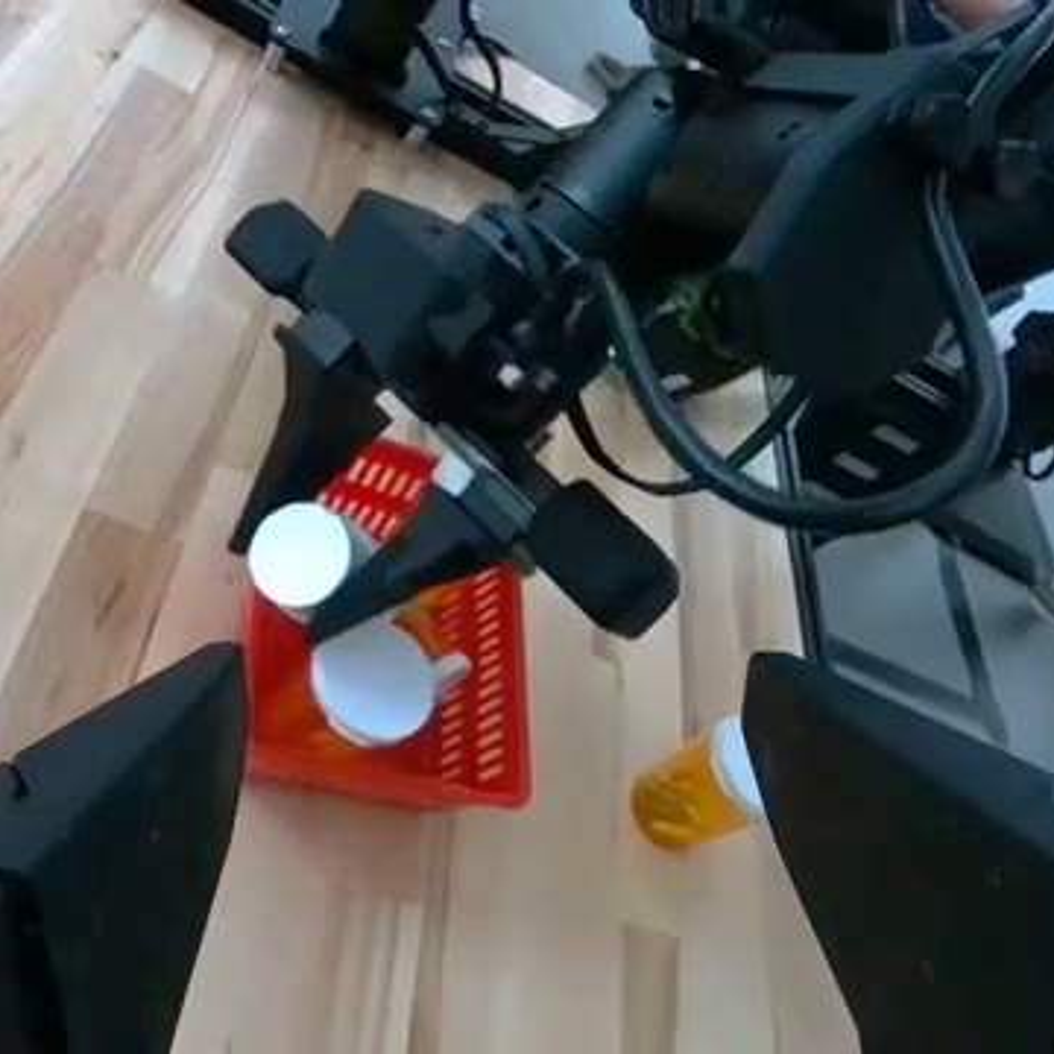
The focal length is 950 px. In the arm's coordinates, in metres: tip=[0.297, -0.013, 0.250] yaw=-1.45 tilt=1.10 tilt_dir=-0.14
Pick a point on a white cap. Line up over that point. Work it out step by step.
White cap: at (370, 668)
Going straight down, the gripper lands: below the picture
Offset right in the picture ≈ 0.057 m
Offset up in the picture ≈ 0.119 m
Picture right, in the arm's axes = (cos(yaw), sin(yaw)) = (cos(-1.45), sin(-1.45)) = (0.121, -0.993)
Picture up, in the arm's axes = (-sin(yaw), cos(yaw)) = (0.993, 0.121)
Move = offset right × picture right + offset up × picture up = 0.057 × (0.121, -0.993) + 0.119 × (0.993, 0.121) = (0.125, -0.042) m
Target = tip + move = (0.297, -0.013) + (0.125, -0.042) = (0.422, -0.055) m
Length of the move = √(0.125² + (-0.042)²) = 0.132 m
Lined up before moving (within 0.02 m)? 0.132 ≥ 0.02, so no
